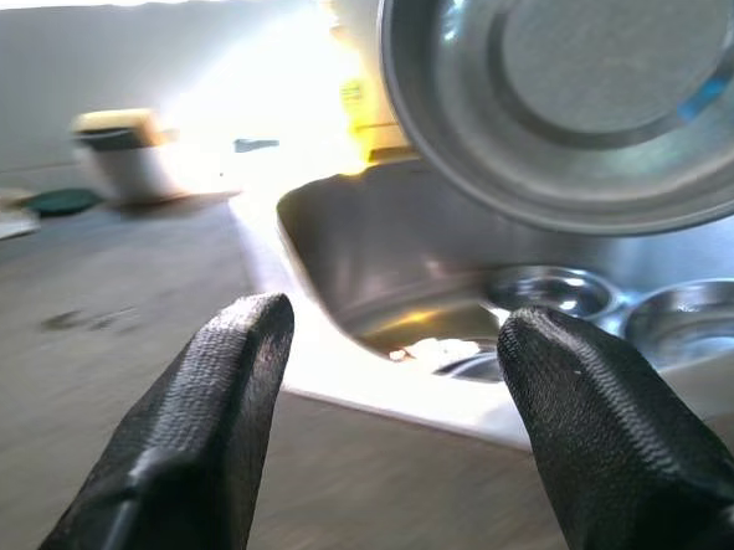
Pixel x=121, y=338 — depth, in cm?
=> The distance between the lens and pixel x=121, y=338 is 25.1 centimetres.
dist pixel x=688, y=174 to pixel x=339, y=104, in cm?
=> The distance separating pixel x=688, y=174 and pixel x=339, y=104 is roughly 42.3 centimetres.
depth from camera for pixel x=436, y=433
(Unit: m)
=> The estimated depth of pixel x=436, y=433 from the camera is 0.168 metres.
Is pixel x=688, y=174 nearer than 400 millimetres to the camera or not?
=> yes
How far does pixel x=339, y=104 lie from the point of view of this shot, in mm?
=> Pixel x=339, y=104 sits 555 millimetres from the camera.
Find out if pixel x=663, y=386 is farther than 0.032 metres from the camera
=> yes
